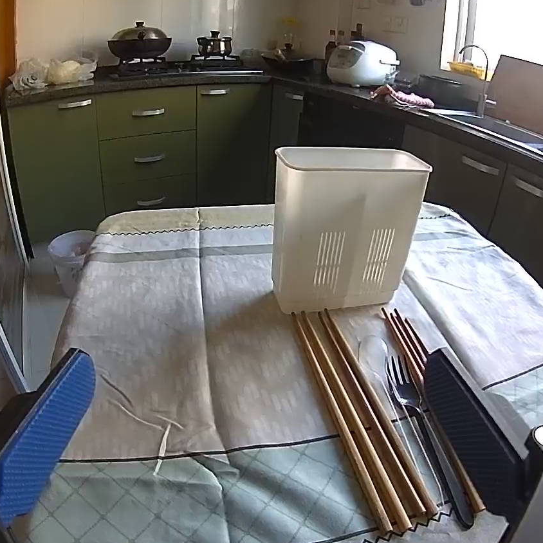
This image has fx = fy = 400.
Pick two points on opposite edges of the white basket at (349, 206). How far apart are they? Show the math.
Physical size ≈ 16.3 cm
Edge pixels: (348, 306), (353, 148)
Apparent size = √((353 - 348)² + (306 - 148)²) = 158 px
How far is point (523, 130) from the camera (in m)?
1.18
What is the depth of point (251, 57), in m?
2.21
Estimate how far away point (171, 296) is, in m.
0.42
